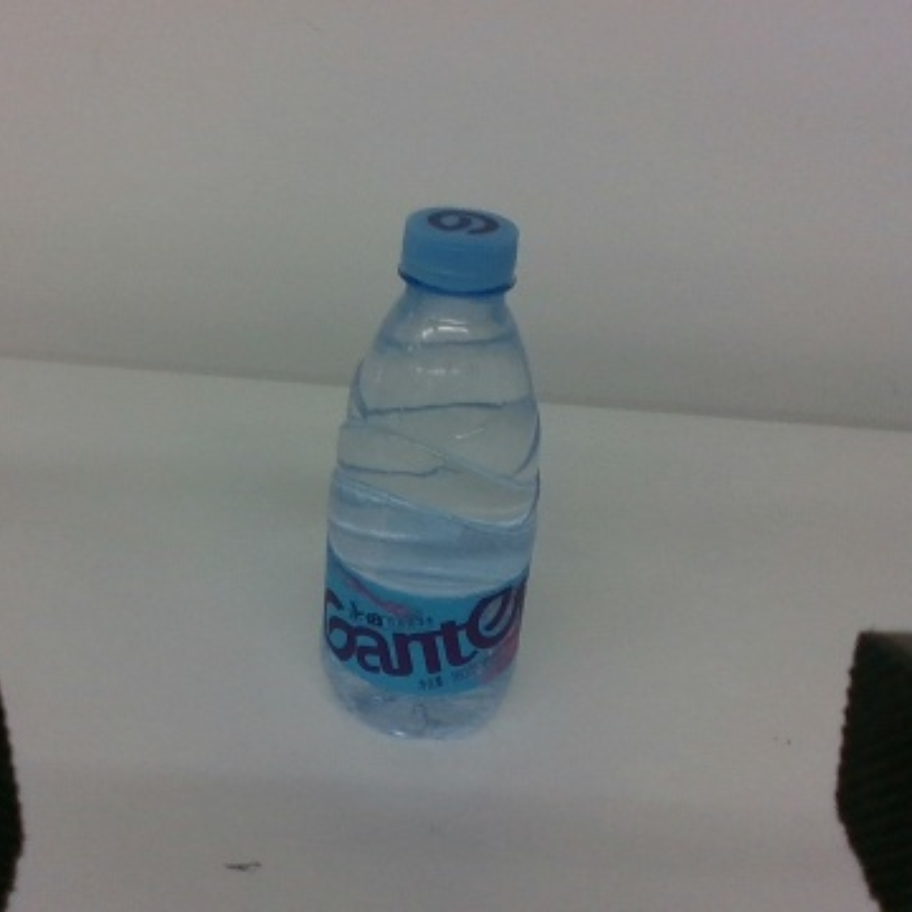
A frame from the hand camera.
[request] Are my fingertips within 90 mm of the bottle? Return a boolean.
[reply] False
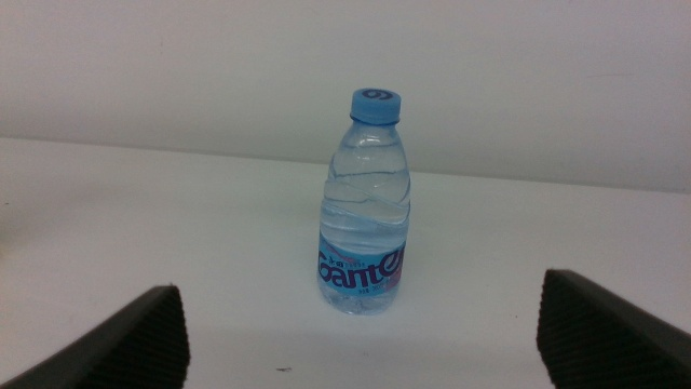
[request] Are my fingertips within 130 mm of the bottle? Return a boolean.
[reply] False
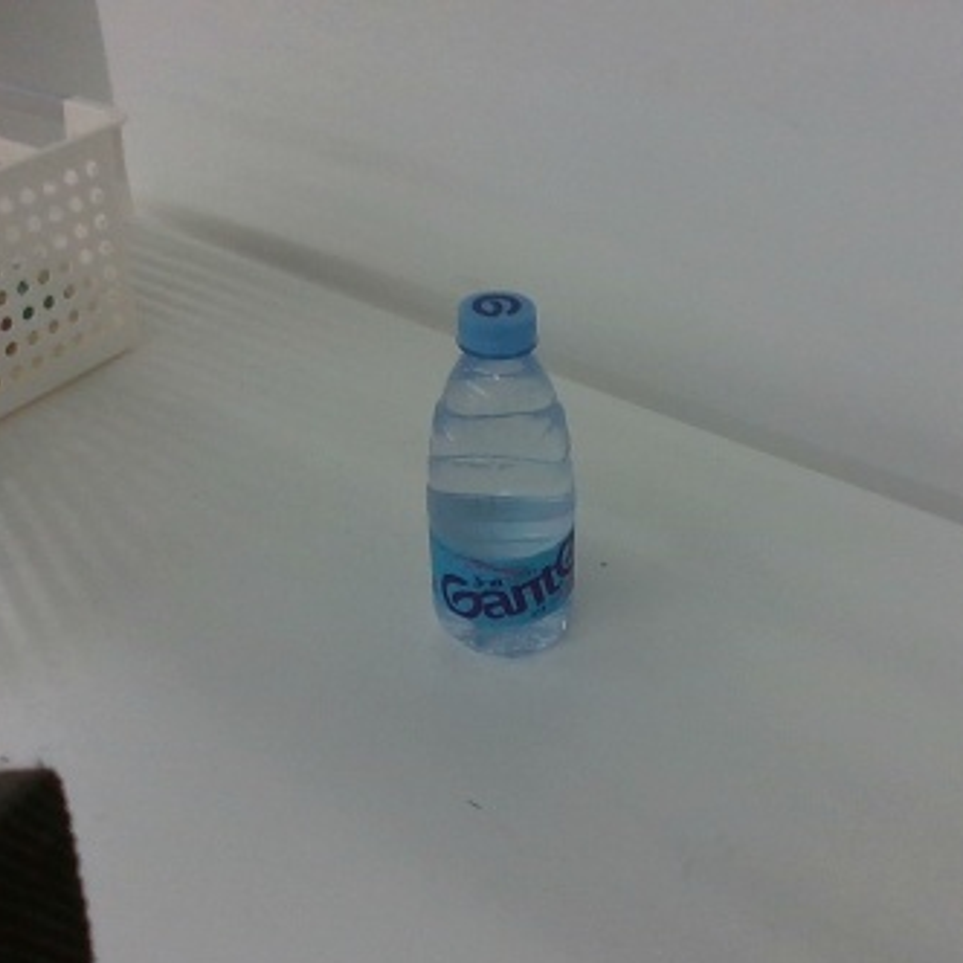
[request] Are my fingertips within 900 mm of the bottle? Return a boolean.
[reply] True
